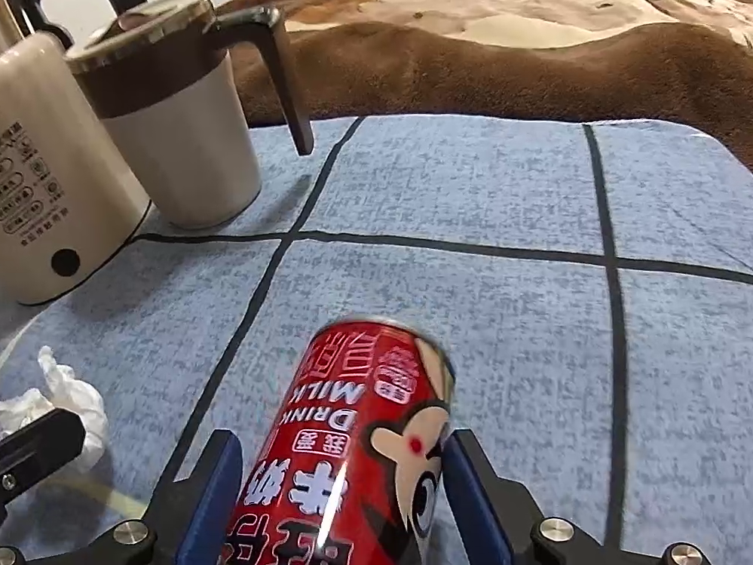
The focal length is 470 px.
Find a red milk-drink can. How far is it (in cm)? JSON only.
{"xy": [331, 522], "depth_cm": 9.3}
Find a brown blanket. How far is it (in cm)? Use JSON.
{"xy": [460, 25], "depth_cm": 54.5}
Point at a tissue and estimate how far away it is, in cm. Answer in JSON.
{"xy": [75, 396], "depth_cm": 16.1}
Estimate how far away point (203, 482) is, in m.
0.092
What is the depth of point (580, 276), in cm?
18.4
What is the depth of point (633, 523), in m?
0.118
